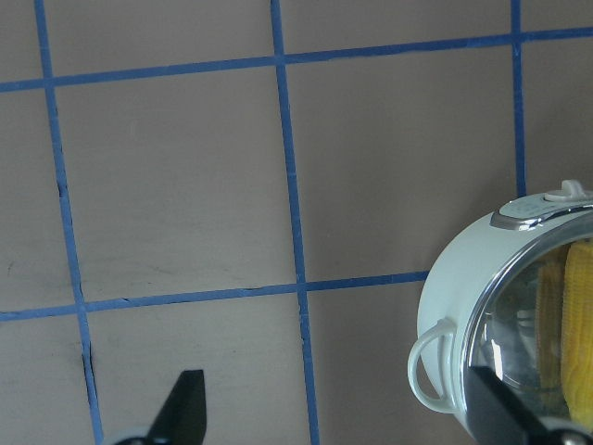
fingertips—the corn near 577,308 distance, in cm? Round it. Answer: 32 cm.
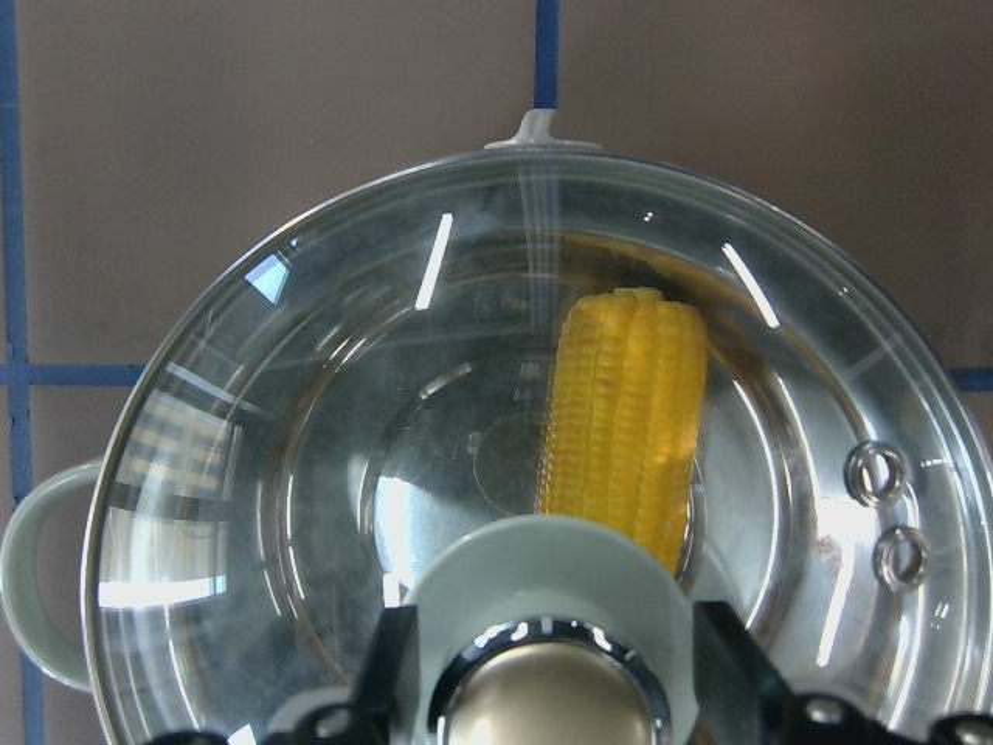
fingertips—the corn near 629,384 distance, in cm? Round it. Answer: 9 cm.
